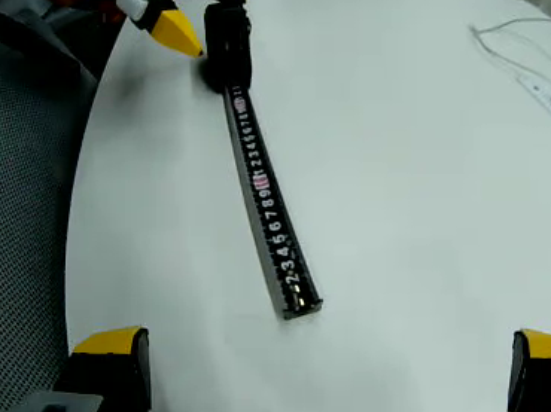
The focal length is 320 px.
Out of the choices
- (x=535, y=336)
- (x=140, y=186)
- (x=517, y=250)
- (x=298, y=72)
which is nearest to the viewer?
(x=535, y=336)

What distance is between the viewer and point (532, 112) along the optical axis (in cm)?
26.8

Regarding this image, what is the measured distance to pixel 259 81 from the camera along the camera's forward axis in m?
0.308

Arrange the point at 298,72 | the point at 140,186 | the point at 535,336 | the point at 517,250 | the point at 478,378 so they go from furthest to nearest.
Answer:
the point at 298,72 → the point at 140,186 → the point at 517,250 → the point at 478,378 → the point at 535,336

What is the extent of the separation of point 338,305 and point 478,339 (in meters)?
0.099

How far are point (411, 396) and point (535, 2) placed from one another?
4.109 meters

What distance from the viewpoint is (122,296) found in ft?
0.656

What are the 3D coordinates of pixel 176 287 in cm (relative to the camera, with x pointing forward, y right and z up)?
(20.3, -6.8, -5.6)

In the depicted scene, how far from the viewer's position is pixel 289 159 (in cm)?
25.1

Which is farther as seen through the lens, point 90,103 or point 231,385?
point 90,103

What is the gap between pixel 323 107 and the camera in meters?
0.281

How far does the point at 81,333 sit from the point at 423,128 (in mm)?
333

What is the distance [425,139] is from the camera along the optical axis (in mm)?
254

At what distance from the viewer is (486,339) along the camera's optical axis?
162 mm

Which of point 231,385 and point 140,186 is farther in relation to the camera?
point 140,186

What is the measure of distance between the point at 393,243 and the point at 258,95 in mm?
190

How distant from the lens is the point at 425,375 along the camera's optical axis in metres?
0.158

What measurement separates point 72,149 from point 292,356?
311mm

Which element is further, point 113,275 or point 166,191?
point 166,191

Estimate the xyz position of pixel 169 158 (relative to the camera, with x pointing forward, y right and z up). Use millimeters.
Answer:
(262, -94, 39)

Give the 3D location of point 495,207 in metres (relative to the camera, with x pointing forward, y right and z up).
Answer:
(0.213, 0.177, -0.005)

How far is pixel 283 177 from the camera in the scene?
0.243 m

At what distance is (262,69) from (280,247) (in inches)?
8.30
